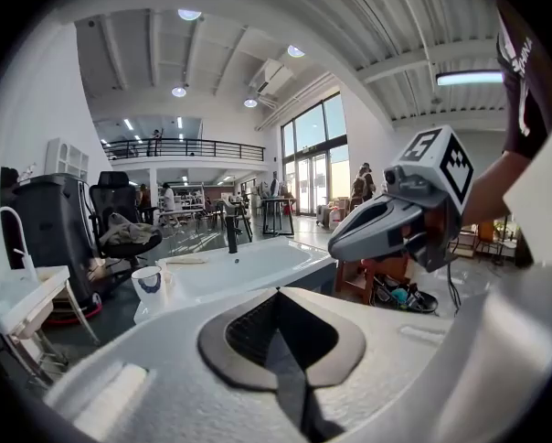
**Question:** Let me know the depth of point (311, 267). I need it in m.
**Answer:** 0.48 meters

**Question:** Let me know the depth of point (254, 177). I need it in m.
**Answer:** 6.96 meters

**Question:** Let me know the depth of point (201, 134). I need it in m.
**Answer:** 5.18 meters

**Question:** Let me know the depth of point (345, 185). I need it in m.
**Answer:** 4.04 meters

**Question:** Let me know the depth of point (282, 262). I need it in m.
**Answer:** 0.59 meters

